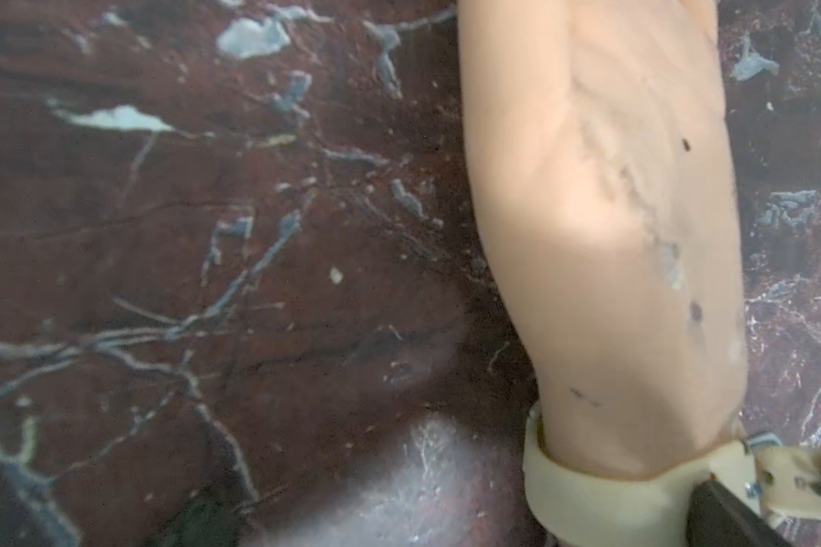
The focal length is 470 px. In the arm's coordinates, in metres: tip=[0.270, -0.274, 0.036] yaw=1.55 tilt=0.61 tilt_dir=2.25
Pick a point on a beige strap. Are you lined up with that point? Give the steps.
Beige strap: pixel (610, 516)
Where the gripper would land if it went straight down: (410, 447)
Offset right in the picture ≈ 0.029 m
Offset up in the picture ≈ -0.003 m
Picture right, in the arm's axes = (cos(yaw), sin(yaw)) = (cos(1.55), sin(1.55)) = (0.021, 1.000)
Picture up, in the arm's axes = (-sin(yaw), cos(yaw)) = (-1.000, 0.021)
Move = offset right * picture right + offset up * picture up = 0.029 * (0.021, 1.000) + (-0.003) * (-1.000, 0.021) = (0.004, 0.029) m
Target = tip + move = (0.270, -0.274) + (0.004, 0.029) = (0.274, -0.245) m
Distance to move = sqrt(0.004^2 + 0.029^2) = 0.029 m
Lined up (within 0.02 m)? 0.029 >= 0.02, so no
